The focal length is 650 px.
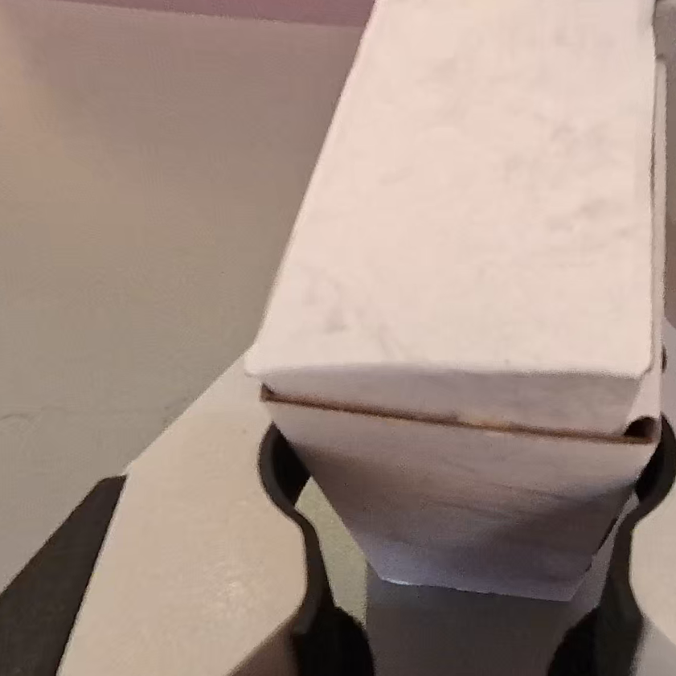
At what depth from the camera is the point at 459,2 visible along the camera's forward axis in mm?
114

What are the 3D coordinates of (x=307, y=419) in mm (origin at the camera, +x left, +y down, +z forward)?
(3, 12, 93)

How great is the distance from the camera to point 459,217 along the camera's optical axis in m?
0.086

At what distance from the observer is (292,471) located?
106 mm

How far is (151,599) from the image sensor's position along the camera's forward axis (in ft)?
0.253

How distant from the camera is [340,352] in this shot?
0.267ft

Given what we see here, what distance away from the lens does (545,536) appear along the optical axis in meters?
0.111

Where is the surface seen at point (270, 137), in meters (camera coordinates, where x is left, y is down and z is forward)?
(0.022, -0.077, 0.275)

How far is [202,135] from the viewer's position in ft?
0.924

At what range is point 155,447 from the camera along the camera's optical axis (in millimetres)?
104

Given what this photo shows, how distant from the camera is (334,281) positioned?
8.8 centimetres
